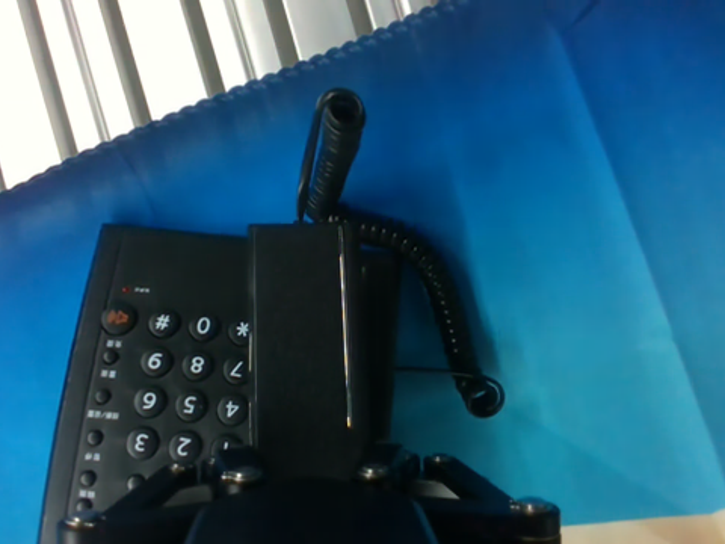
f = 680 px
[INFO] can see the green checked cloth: N.
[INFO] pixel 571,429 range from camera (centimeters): 33.6
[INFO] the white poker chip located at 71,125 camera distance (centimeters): Not visible.
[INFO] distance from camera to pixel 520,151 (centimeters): 33.6
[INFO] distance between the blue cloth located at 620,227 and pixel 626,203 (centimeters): 1.2
